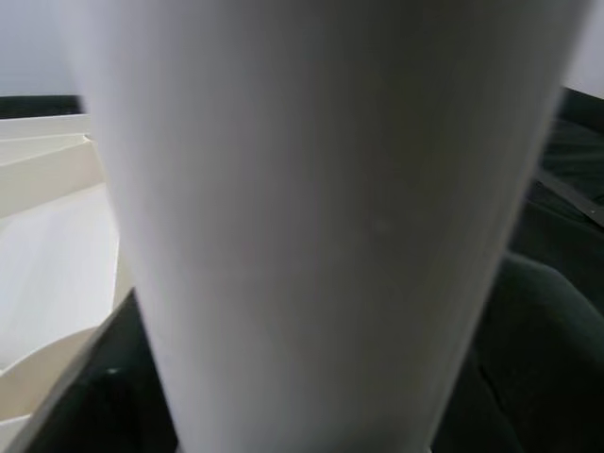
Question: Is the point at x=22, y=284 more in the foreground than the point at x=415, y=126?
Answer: no

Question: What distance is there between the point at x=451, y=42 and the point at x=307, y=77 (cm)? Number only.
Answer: 1.7

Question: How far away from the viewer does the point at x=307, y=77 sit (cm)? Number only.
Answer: 4.4

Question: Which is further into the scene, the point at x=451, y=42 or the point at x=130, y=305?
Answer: point at x=130, y=305

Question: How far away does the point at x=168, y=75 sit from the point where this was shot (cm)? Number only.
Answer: 4.6

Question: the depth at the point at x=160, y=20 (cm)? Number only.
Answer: 4.3

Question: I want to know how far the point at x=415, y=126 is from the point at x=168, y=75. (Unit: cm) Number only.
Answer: 3.0

